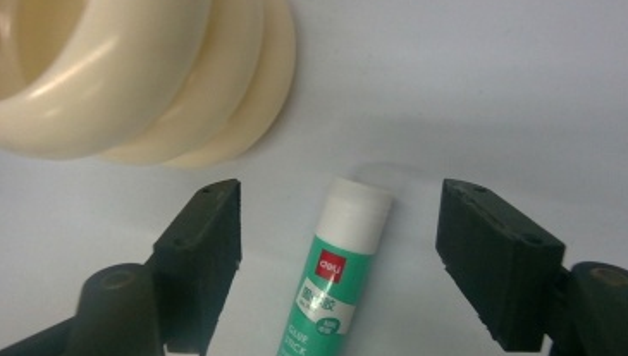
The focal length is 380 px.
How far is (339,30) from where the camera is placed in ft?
0.558

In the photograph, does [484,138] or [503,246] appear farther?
[484,138]

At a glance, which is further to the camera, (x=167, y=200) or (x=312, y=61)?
(x=167, y=200)

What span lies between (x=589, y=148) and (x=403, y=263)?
82 millimetres

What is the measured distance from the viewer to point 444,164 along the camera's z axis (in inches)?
6.13

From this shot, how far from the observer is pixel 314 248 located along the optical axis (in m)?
0.148

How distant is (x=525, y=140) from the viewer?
0.146 metres

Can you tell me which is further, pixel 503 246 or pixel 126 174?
pixel 126 174

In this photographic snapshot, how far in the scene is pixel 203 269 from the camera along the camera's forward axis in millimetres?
72

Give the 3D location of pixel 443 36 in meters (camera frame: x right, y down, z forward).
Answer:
(0.053, -0.058, 0.156)

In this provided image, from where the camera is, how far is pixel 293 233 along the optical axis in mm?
176

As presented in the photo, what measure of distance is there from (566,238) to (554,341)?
0.294 feet

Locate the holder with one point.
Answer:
(116, 73)

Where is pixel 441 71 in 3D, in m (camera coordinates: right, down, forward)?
(0.053, -0.044, 0.156)

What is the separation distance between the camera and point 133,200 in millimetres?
208

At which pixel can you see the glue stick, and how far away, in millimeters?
(327,288), 143 millimeters

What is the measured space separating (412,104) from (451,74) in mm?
19

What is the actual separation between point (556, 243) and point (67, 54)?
4.55 inches

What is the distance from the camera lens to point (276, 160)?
0.589ft
